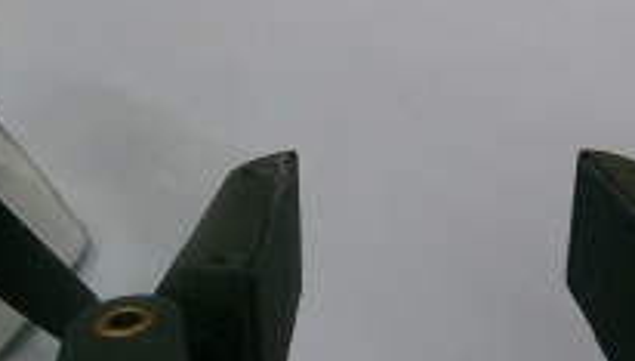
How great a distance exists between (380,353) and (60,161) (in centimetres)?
15.8

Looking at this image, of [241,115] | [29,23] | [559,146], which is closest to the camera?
[559,146]

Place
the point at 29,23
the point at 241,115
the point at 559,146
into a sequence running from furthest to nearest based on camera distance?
the point at 29,23
the point at 241,115
the point at 559,146

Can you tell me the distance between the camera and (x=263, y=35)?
30.1cm

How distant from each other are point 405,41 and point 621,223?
0.674 feet

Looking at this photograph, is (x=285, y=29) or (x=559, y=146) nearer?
(x=559, y=146)

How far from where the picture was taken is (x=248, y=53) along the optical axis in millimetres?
295

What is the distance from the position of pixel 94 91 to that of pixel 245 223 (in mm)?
243

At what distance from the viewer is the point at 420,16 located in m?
0.28

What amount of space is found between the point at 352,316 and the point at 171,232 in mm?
76

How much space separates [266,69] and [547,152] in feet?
0.41

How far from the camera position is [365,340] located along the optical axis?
0.20 metres

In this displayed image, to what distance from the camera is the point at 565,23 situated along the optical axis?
262 mm

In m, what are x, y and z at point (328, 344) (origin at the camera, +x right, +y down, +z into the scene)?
(0.004, 0.048, 0.199)

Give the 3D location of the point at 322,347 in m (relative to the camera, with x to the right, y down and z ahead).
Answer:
(0.002, 0.049, 0.199)

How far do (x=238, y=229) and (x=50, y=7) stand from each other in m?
0.32

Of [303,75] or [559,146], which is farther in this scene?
[303,75]

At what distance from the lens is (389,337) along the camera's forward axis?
0.20 metres

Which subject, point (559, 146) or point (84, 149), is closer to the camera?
point (559, 146)

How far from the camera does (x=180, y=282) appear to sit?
7.3cm

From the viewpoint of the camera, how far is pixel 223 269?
72mm

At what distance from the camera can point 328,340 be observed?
199 millimetres

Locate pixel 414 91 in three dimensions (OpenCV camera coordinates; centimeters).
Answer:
(3.8, -3.5, 25.7)
